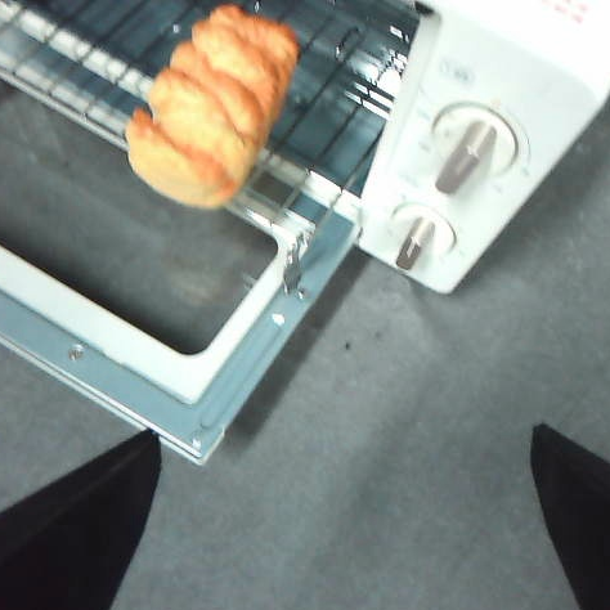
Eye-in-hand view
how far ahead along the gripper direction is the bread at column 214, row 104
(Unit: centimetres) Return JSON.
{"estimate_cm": 18.3}
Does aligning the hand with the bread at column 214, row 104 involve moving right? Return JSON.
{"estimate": false}
